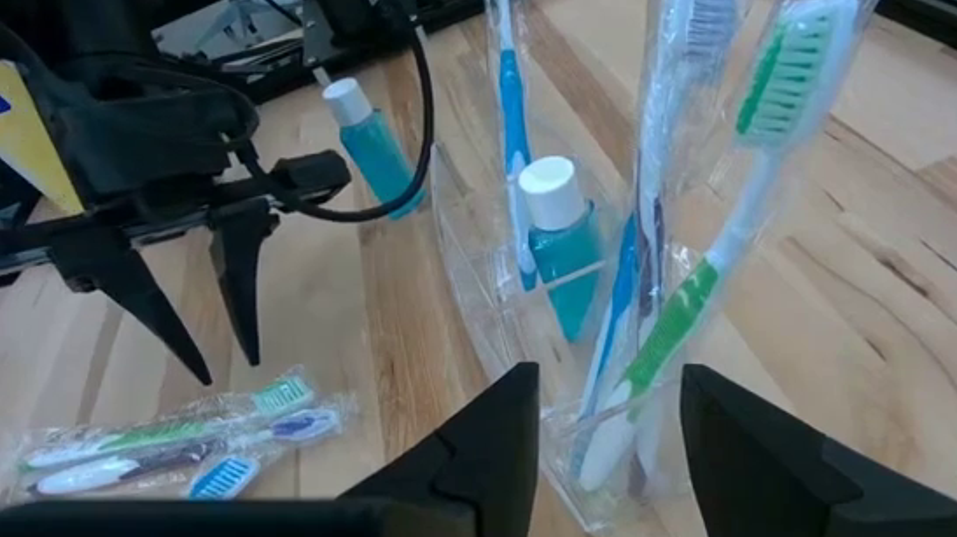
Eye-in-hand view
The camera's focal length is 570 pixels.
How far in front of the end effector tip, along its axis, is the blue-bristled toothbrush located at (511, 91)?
The axial distance from the jaws to the blue-bristled toothbrush located at (511, 91) is 19.9 cm.
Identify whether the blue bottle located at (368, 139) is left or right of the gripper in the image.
Aligning the TCP with the blue bottle located at (368, 139) requires a shift to the left.
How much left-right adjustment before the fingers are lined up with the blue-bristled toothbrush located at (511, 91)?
The lateral move that lines the hand up with the blue-bristled toothbrush located at (511, 91) is 3.2 cm to the left.
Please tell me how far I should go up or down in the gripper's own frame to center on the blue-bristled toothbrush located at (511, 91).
In the gripper's frame, the blue-bristled toothbrush located at (511, 91) sits relative to its pointing line, up or down, at 4.9 cm up.
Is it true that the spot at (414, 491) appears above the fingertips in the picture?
No.
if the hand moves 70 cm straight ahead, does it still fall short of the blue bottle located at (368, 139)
No
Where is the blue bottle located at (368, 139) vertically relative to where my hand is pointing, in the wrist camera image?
The end-effector-frame vertical offset from the gripper line to the blue bottle located at (368, 139) comes out to 2.0 cm up.
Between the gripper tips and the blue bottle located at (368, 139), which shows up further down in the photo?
In the photo, the gripper tips appear further down.
